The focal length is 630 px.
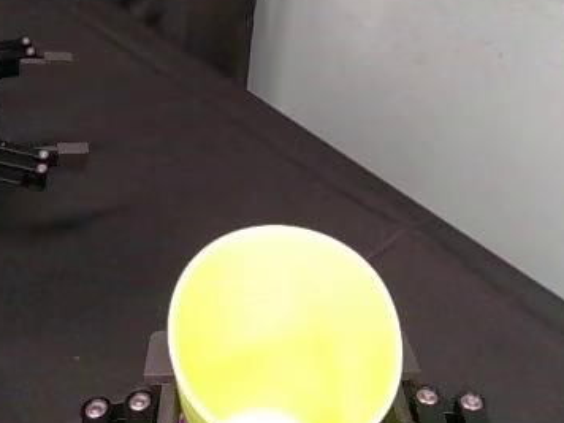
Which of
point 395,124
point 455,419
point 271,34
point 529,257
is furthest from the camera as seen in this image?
point 271,34

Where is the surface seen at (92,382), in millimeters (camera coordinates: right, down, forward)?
(-105, 94, 344)

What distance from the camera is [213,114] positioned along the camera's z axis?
0.597 metres

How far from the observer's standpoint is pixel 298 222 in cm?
48.6

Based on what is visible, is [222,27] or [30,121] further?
[222,27]

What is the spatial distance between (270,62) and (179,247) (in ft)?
2.127

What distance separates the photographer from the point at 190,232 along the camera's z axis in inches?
17.99

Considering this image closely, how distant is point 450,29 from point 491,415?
0.514m

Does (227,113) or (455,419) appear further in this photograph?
(227,113)

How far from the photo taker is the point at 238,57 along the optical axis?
34.26 inches

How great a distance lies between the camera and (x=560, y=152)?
703 mm

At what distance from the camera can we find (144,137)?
547mm

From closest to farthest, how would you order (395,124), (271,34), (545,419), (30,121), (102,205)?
(545,419), (102,205), (30,121), (395,124), (271,34)

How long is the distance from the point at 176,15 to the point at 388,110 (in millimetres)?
348

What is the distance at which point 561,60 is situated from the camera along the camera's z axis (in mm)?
667

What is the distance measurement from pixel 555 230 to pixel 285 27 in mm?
492

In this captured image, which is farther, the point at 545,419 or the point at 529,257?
the point at 529,257

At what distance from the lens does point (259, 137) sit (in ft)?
1.895

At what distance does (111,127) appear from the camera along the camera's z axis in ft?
1.805

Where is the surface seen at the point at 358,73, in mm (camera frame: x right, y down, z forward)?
(108, -197, 887)

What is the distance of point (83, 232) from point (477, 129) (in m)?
0.518

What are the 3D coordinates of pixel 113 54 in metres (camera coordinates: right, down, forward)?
(-0.187, -0.174, 0.670)

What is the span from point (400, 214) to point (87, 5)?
1.653 ft
